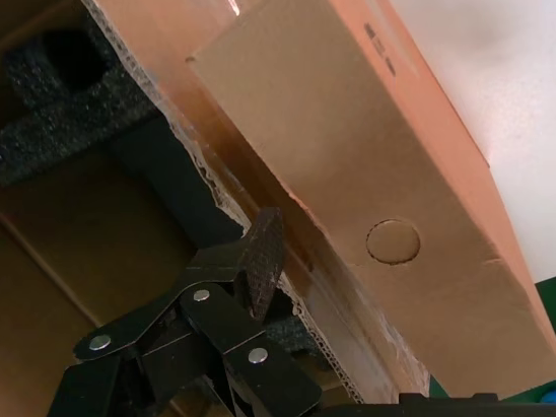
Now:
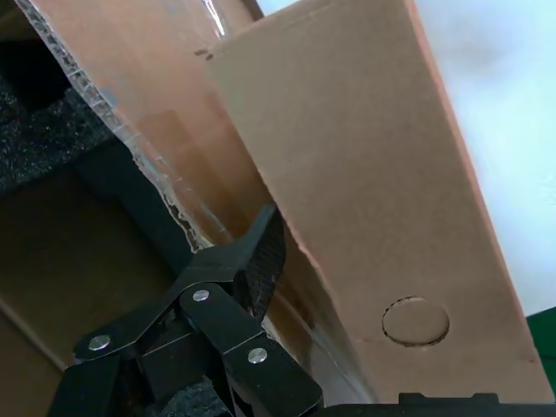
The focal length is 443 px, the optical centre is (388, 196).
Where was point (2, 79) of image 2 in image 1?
[48, 64]
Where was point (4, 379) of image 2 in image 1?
[50, 331]
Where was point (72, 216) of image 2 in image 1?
[104, 190]
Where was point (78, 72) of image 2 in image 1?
[128, 56]
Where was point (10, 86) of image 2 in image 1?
[55, 70]
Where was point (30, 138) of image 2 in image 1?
[72, 116]
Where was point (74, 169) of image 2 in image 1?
[106, 147]
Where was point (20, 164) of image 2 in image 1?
[63, 140]
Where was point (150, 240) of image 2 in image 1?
[173, 214]
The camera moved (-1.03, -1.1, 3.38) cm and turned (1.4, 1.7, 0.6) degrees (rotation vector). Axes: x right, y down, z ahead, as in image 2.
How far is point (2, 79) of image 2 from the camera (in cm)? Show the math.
Same point in image 1: (48, 64)
Lens distortion: small
With the camera's turn undone = (48, 64) rotated by (-1.4, -1.7, -0.6) degrees = (28, 76)
Disparity in x = 28 − 2 = 26 px
Pixels from centre = 28 − 388 = -360 px
Depth = (focal length × move right − pixels from centre × move ahead) / disparity = (443 × (-1.03) − (-360) × 3.38) / 26 = (-456.29 − (-1216.8)) / 26 = 760.51 / 26 = 29.3 cm
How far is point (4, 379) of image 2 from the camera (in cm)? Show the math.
Same point in image 1: (50, 331)
Lens distortion: small
With the camera's turn undone = (50, 331) rotated by (-1.4, -1.7, -0.6) degrees = (27, 350)
Disparity in y = 350 − 379 = -29 px
Pixels from centre = 350 − 196 = 154 px
Depth = (focal length × move down − pixels from centre × move ahead) / disparity = (443 × (-1.1) − 154 × 3.38) / (-29) = (-487.3 − 520.52) / (-29) = -1007.82 / (-29) = 34.8 cm
